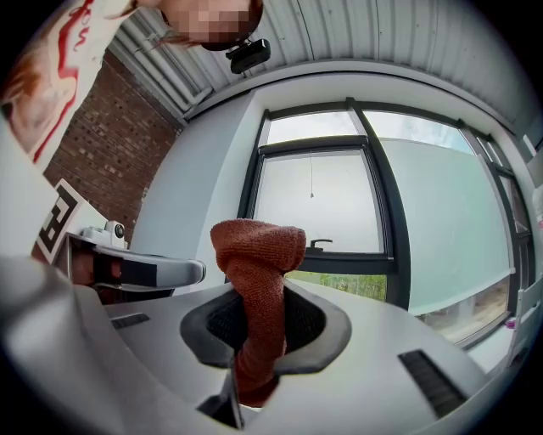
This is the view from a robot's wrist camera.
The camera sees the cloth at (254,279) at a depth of 72 millimetres.
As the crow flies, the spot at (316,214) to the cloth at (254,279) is 746 millimetres.
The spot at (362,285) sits 554 millimetres from the camera.
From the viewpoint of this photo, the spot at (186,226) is 606 millimetres away.
